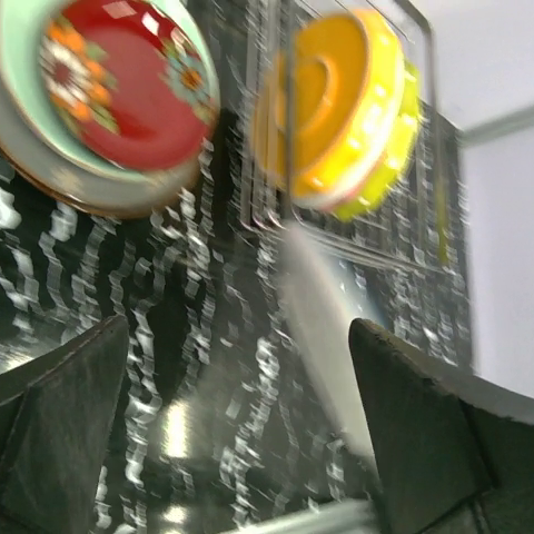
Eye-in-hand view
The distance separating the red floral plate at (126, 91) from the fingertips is 30.9 centimeters.
